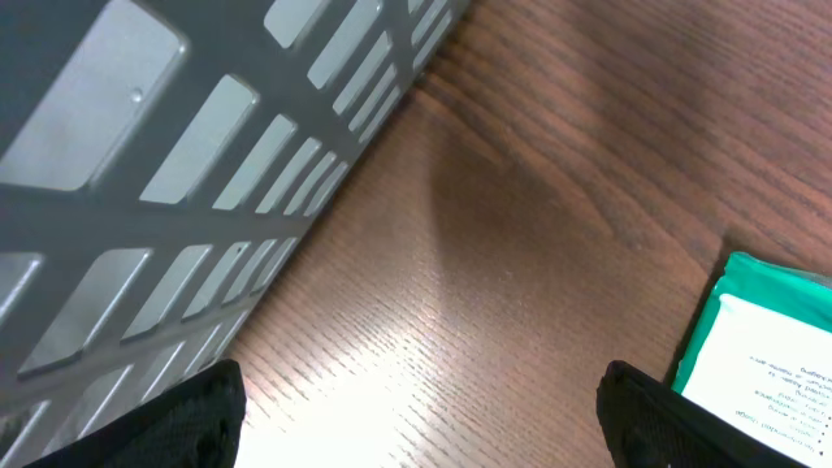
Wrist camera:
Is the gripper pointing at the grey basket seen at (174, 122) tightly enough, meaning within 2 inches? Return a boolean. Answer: False
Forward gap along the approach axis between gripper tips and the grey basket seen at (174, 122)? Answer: Around 1.0 centimetres
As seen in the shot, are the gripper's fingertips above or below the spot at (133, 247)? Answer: Below
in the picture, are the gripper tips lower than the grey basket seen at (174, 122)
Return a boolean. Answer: True
